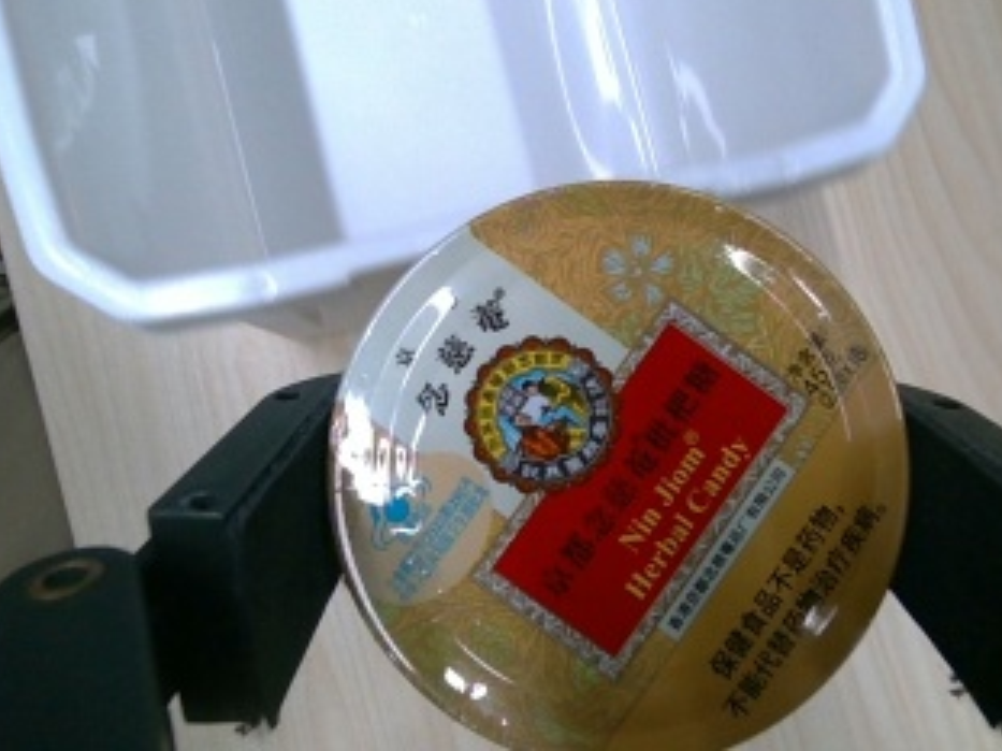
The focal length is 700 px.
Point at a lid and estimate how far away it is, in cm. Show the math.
Position in the image: (616, 433)
Endpoints: (336, 465), (903, 465)
Span in the image = 903 - 336 = 567 px
Actual span ≈ 6.6 cm
Depth = focal length · actual span / span in the image = 700 · 6.6 / 567 = 8.1 cm
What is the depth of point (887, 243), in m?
0.284
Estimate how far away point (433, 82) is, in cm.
26.7
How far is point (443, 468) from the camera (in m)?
0.079
